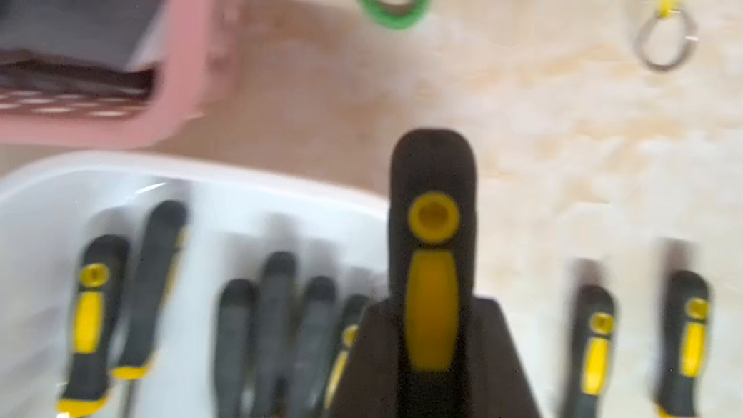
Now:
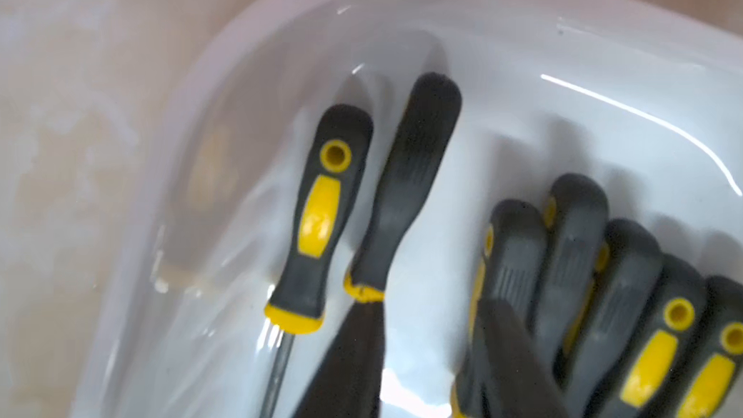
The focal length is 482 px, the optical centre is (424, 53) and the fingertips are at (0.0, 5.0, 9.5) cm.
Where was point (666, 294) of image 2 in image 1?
[346, 323]
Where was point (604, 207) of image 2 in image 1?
[292, 272]
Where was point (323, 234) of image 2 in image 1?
[93, 335]
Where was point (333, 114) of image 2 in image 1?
[93, 244]
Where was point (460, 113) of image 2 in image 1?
[190, 225]
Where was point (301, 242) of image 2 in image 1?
[77, 344]
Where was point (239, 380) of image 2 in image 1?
out of view
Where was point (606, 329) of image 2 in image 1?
[304, 358]
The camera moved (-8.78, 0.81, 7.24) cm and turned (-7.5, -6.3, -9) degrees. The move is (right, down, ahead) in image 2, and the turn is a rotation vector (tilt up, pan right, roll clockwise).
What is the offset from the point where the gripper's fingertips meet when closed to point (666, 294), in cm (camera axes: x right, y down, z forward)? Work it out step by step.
Same point in image 1: (346, 323)
Lens distortion: small
Corrected for the turn = (346, 323) rotated by (7.5, 6.3, 9) degrees = (369, 232)
Disparity in x = 369 − 666 = -297 px
Pixels from centre = 369 − 424 = -55 px
Depth = (focal length × move right − pixels from centre × move ahead) ÷ disparity = (482 × (-8.78) − (-55) × 7.24) ÷ (-297) = (-4231.96 − (-398.2)) ÷ (-297) = -3833.76 ÷ (-297) = 12.9 cm
Right of the camera ≈ 6.5 cm
Down from the camera ≈ 6.0 cm
From the fingertips = (right, down, depth) − fingertips = (6.5, 6.0, 12.9) − (0.0, 5.0, 9.5) = (6.5, 1.0, 3.4) cm
Between the fingers? no
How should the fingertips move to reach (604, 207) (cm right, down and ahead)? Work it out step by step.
Same point in image 1: (292, 272)
Lens distortion: small
Corrected for the turn = (292, 272) rotated by (7.5, 6.3, 9) degrees = (327, 178)
Disparity in x = 327 − 604 = -277 px
Pixels from centre = 327 − 424 = -97 px
Depth = (focal length × move right − pixels from centre × move ahead) ÷ disparity = (482 × (-8.78) − (-97) × 7.24) ÷ (-277) = (-4231.96 − (-702.28)) ÷ (-277) = -3529.68 ÷ (-277) = 12.7 cm
Right of the camera ≈ 4.7 cm
Down from the camera ≈ 3.8 cm
From the fingertips = (right, down, depth) − fingertips = (4.7, 3.8, 12.7) − (0.0, 5.0, 9.5) = (4.7, -1.2, 3.2) cm
Between the fingers? no
